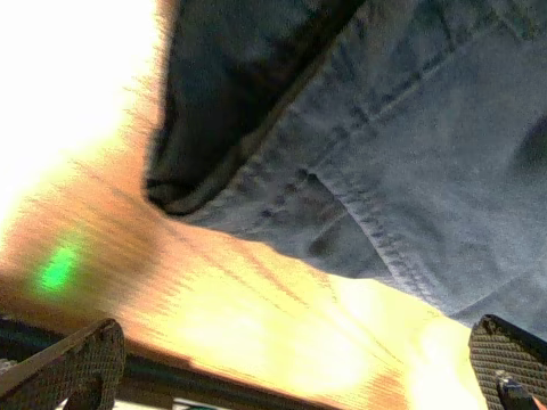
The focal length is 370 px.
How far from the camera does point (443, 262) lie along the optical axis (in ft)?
0.56

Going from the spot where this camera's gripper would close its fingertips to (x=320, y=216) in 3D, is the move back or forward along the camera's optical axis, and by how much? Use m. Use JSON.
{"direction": "forward", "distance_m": 0.047}

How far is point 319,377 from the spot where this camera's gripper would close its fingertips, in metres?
0.23

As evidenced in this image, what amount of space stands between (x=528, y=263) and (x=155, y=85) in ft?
0.62

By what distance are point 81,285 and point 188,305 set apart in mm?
51

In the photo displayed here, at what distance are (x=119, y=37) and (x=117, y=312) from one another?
153 mm

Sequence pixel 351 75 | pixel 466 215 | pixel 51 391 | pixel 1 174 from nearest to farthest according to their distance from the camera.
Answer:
pixel 51 391 < pixel 351 75 < pixel 1 174 < pixel 466 215

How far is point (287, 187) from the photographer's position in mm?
127

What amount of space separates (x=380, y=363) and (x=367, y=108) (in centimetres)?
23.5

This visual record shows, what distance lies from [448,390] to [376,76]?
35.6cm

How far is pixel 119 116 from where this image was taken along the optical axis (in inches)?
4.31

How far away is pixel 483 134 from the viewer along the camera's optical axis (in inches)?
4.84

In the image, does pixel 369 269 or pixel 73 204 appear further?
pixel 369 269

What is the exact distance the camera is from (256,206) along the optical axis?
0.432 feet

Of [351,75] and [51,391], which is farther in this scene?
[351,75]

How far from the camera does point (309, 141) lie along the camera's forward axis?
0.12 m

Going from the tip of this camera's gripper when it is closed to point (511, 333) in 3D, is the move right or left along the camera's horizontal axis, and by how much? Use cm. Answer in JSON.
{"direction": "right", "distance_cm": 4.7}

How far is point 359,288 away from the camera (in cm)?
19.0

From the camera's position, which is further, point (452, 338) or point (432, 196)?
point (452, 338)

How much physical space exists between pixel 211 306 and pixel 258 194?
9.7 centimetres

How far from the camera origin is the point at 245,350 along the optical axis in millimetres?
246

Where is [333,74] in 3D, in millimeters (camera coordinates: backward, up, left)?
(-99, 35, -16)

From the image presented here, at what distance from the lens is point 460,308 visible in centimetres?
20.1

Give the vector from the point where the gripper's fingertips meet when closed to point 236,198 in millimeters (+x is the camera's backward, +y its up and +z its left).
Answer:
(-30, 36, 18)

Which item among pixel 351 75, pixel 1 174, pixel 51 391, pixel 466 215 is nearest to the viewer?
pixel 51 391

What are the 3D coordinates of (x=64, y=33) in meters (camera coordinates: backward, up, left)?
(-0.091, 0.041, 0.050)

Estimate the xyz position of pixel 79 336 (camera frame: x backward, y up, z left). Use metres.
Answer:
(-0.082, -0.029, 0.042)
